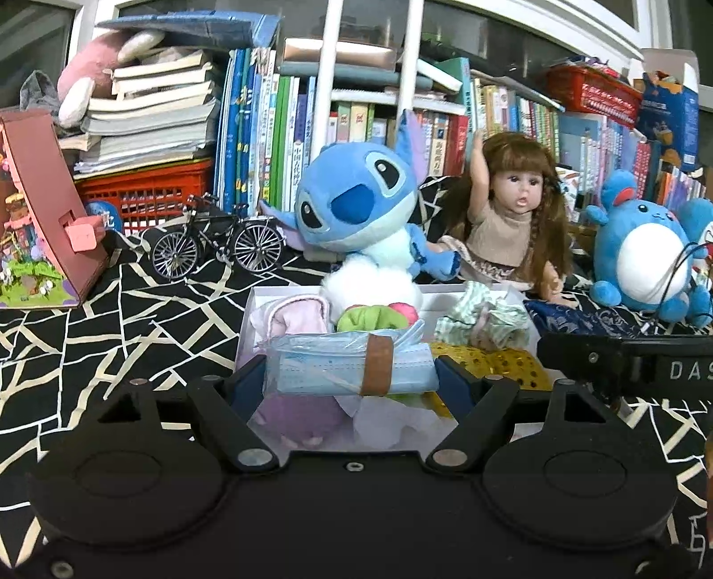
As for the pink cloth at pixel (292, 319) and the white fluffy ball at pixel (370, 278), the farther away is the white fluffy ball.
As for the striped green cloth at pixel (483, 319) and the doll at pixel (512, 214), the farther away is the doll.
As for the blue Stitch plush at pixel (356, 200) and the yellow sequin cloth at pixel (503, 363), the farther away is the blue Stitch plush.
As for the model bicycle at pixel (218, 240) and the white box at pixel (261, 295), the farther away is the model bicycle.
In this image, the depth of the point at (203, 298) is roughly 353 millimeters.
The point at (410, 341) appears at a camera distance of 152 millimeters.
